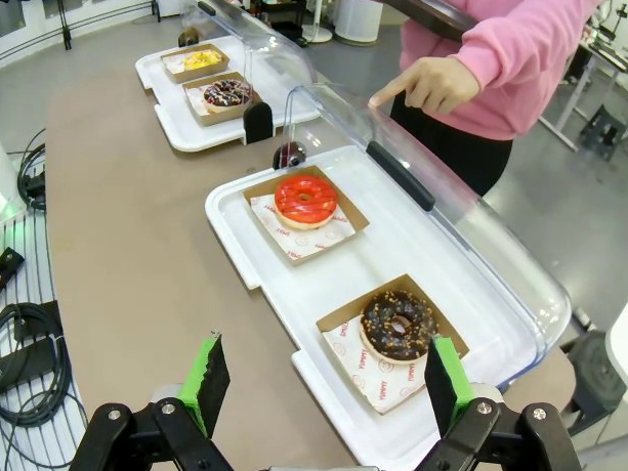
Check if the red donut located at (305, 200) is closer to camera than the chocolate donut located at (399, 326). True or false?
false
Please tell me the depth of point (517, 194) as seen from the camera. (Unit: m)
Somewhere near 2.057 meters.
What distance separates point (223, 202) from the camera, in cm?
The depth is 53.5 centimeters.
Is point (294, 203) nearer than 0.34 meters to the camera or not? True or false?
false
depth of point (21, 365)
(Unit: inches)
18.5 inches or so.
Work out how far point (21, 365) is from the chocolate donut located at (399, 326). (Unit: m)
About 0.621 meters apart.
